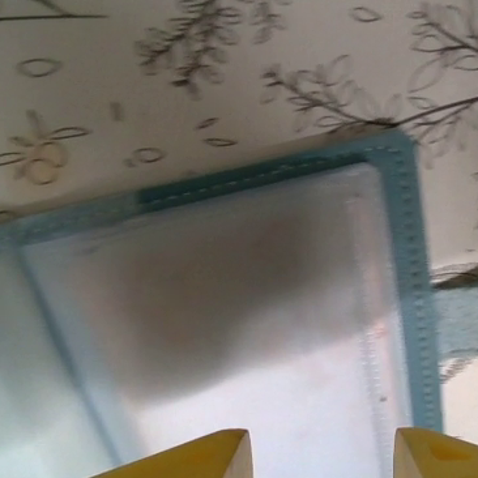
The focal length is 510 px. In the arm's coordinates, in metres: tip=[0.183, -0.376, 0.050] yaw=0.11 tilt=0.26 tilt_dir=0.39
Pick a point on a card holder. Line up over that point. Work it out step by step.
Card holder: at (284, 303)
Spot straight below the gripper: (287, 354)
Offset right in the image ≈ 0.000 m
Offset up in the image ≈ 0.014 m
Image right, in the arm's axes = (cos(yaw), sin(yaw)) = (cos(0.11), sin(0.11)) = (0.994, 0.110)
Image up, in the arm's axes = (-sin(yaw), cos(yaw)) = (-0.110, 0.994)
Move = offset right × image right + offset up × image up = 0.000 × (0.994, 0.110) + 0.014 × (-0.110, 0.994) = (-0.002, 0.014) m
Goal = tip + move = (0.183, -0.376) + (-0.002, 0.014) = (0.181, -0.362) m
Distance to move = √((-0.002)² + 0.014²) = 0.014 m
Lined up before moving (within 0.02 m)? 0.014 < 0.02, so yes
